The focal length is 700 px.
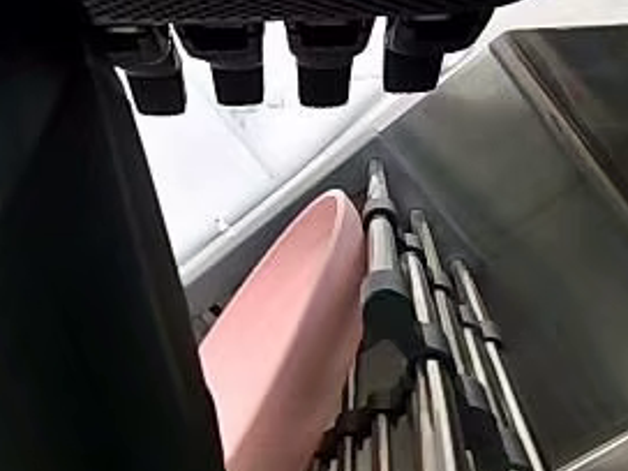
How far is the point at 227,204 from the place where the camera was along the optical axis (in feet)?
1.704

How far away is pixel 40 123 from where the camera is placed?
0.180 feet

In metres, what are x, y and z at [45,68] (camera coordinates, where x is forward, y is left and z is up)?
(0.059, 0.023, 0.014)

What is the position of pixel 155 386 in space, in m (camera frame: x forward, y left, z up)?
(0.064, 0.015, -0.014)

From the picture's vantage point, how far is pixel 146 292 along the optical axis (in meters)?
0.065

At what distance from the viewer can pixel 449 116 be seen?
0.385 metres

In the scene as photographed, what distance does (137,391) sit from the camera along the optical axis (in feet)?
0.198

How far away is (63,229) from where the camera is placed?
2.10 inches

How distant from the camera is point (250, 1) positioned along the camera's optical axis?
7.8cm

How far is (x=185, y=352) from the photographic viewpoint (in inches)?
2.81

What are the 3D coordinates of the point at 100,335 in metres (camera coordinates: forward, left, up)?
(0.056, 0.017, -0.008)

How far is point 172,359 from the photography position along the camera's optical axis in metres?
0.067
